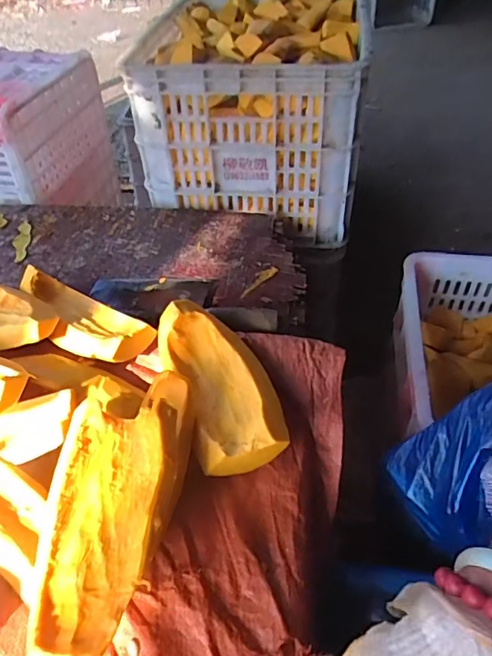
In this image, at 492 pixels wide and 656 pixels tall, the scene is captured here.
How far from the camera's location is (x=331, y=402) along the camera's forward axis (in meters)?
0.53

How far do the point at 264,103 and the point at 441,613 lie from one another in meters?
0.65

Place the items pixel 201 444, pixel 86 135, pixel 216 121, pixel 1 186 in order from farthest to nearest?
1. pixel 86 135
2. pixel 1 186
3. pixel 216 121
4. pixel 201 444

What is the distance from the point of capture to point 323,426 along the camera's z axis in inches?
20.58

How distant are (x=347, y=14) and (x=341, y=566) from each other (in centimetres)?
92.6

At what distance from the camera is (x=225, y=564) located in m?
0.42

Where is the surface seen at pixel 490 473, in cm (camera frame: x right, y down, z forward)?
(15.3, 9.2, 32.1)

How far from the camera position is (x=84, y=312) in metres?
0.60

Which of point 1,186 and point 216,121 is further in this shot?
point 1,186

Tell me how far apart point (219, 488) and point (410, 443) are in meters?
0.19

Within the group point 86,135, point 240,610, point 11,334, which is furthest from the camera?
point 86,135

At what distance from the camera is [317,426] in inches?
20.68

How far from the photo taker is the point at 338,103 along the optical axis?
0.69 meters

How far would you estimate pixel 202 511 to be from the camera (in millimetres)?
453

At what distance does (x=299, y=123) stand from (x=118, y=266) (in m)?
0.33

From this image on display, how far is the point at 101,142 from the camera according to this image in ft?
3.59

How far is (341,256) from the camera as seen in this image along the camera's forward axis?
0.85 meters

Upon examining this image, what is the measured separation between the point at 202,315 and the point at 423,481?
276 millimetres

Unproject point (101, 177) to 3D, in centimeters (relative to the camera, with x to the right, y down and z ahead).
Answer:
(-30.9, -32.2, 109.4)

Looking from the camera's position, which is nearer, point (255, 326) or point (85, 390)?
point (85, 390)

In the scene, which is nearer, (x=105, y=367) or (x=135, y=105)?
(x=105, y=367)

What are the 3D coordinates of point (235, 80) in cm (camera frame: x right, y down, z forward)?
(-1.5, -33.3, 68.6)

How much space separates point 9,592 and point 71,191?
0.76 m
